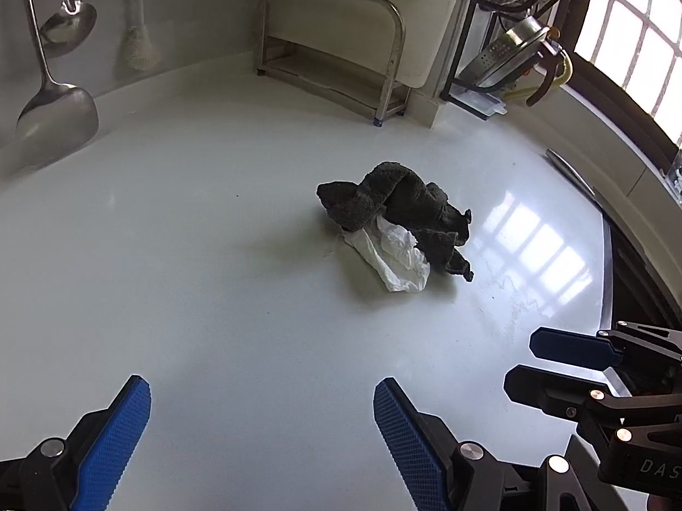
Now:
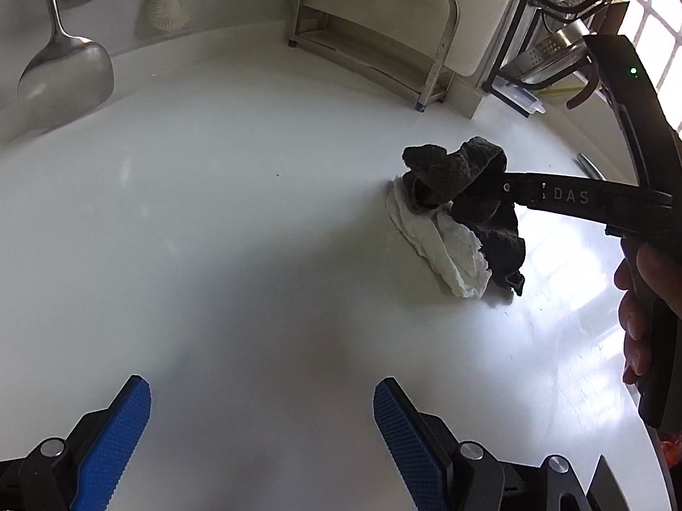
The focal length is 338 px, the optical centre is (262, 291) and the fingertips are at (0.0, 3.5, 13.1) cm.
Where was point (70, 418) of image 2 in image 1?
[72, 420]
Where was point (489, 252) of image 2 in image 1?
[424, 247]
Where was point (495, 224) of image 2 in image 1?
[425, 223]
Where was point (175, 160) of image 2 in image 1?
[154, 189]
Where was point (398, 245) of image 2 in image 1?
[345, 249]
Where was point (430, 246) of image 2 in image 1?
[363, 250]
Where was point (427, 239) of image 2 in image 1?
[360, 244]
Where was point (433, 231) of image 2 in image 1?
[364, 237]
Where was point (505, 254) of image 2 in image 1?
[437, 246]
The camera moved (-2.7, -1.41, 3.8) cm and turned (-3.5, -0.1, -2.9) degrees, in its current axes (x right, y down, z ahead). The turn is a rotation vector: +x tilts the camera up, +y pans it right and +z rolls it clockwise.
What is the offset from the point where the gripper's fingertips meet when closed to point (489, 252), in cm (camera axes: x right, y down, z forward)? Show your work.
Match in image 1: (424, 247)
Lens distortion: too large to triangulate
Depth ≈ 19.0 cm
Right of the camera ≈ 15.3 cm
Down from the camera ≈ -2.6 cm
Offset = (right, down, depth) - fingertips = (15.3, -2.6, 19.0) - (0.0, 3.5, 13.1) = (15.3, -6.1, 5.9) cm
Between the fingers? no
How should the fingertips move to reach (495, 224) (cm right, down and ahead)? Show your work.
Match in image 1: (425, 223)
Lens distortion: too large to triangulate
Depth ≈ 18.8 cm
Right of the camera ≈ 15.9 cm
Down from the camera ≈ -4.6 cm
Offset = (right, down, depth) - fingertips = (15.9, -4.6, 18.8) - (0.0, 3.5, 13.1) = (15.9, -8.1, 5.7) cm
Between the fingers? no
